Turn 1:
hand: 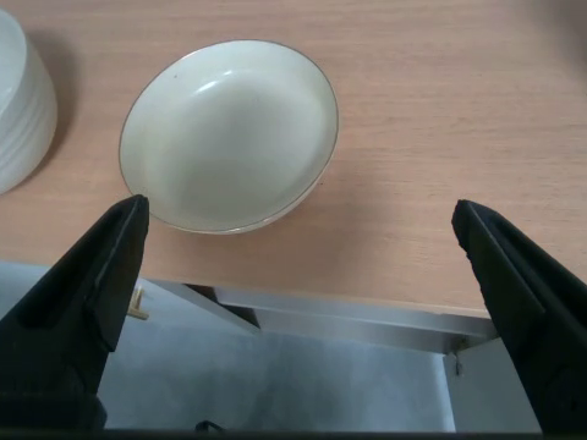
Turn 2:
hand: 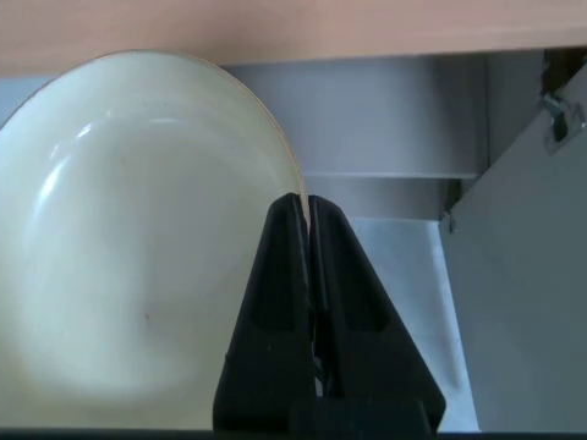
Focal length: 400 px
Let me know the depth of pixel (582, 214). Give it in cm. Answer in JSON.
{"value_cm": 30.0}
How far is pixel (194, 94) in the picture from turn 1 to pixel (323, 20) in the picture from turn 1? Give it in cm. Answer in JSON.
{"value_cm": 12.7}
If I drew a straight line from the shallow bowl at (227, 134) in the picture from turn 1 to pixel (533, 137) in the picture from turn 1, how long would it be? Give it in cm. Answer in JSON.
{"value_cm": 20.4}
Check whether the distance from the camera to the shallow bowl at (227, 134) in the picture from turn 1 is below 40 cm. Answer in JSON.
{"value": true}
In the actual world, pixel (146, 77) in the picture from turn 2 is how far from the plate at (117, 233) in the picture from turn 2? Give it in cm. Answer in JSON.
{"value_cm": 6.4}
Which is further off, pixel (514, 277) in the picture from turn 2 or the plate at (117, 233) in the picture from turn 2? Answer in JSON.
{"value": "pixel (514, 277) in the picture from turn 2"}
